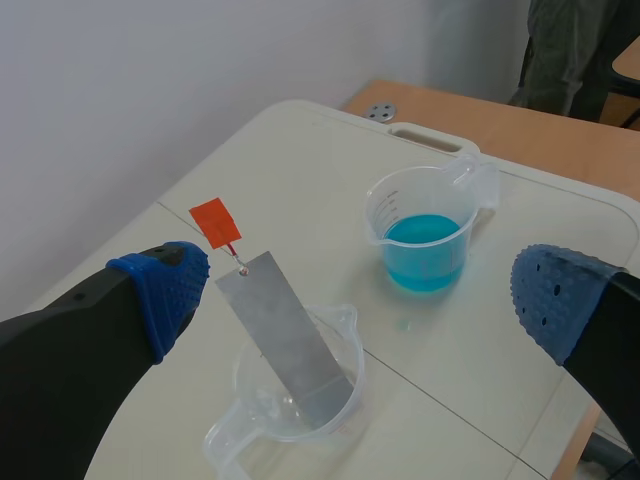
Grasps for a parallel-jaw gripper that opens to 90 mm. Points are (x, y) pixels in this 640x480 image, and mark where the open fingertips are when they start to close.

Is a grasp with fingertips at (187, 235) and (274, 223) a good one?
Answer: Yes

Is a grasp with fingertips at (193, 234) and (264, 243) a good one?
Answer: Yes

